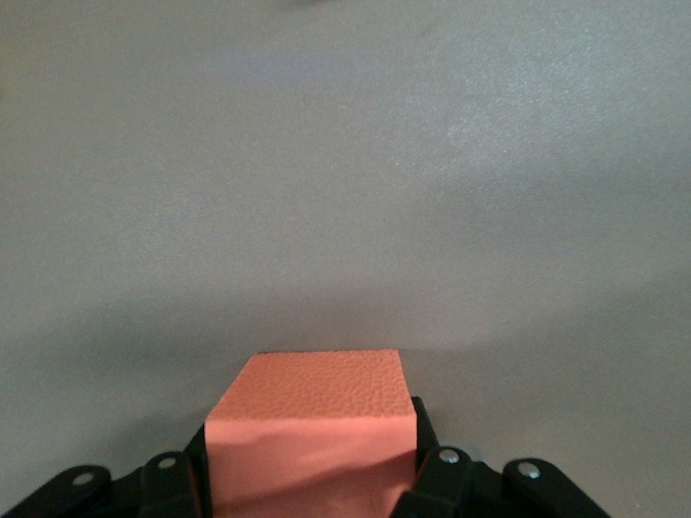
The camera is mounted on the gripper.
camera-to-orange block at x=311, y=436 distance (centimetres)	11.8
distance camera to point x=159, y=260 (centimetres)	17.5
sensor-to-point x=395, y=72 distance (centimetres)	16.3
